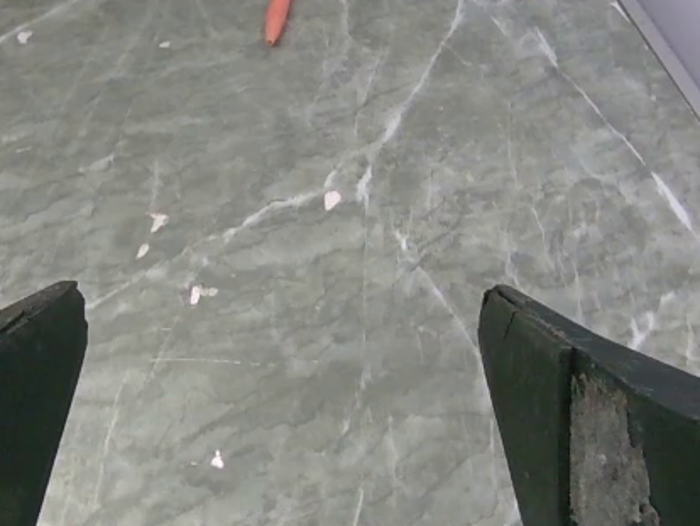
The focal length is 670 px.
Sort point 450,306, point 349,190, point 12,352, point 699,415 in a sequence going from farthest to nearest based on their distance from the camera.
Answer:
1. point 349,190
2. point 450,306
3. point 12,352
4. point 699,415

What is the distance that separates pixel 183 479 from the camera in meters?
0.233

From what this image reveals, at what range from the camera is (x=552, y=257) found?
296mm

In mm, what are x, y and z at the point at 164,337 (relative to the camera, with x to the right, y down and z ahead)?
(-73, 29, 259)

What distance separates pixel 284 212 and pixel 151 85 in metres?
0.104

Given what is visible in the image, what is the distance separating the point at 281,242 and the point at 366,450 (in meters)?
0.094

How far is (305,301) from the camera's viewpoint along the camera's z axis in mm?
273

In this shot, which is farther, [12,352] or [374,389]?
[374,389]

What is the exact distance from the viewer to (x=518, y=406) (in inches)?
5.01

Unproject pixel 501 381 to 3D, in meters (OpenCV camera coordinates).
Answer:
(0.030, 0.023, 0.137)

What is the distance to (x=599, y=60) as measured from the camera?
366 mm

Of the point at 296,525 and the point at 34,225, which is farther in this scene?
the point at 34,225

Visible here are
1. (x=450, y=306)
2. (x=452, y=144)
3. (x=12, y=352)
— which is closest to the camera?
(x=12, y=352)

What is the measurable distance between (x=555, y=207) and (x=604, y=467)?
0.231 meters

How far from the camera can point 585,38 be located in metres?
0.375

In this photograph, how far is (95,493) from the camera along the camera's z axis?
22.8 cm

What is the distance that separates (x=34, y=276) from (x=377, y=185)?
15.4 centimetres

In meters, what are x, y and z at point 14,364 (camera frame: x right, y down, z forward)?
(-0.055, 0.017, 0.106)

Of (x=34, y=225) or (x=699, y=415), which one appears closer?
(x=699, y=415)

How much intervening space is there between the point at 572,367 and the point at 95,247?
8.79 inches

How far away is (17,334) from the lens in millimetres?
107

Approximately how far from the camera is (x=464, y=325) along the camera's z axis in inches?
10.82

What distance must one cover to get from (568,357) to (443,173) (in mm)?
215
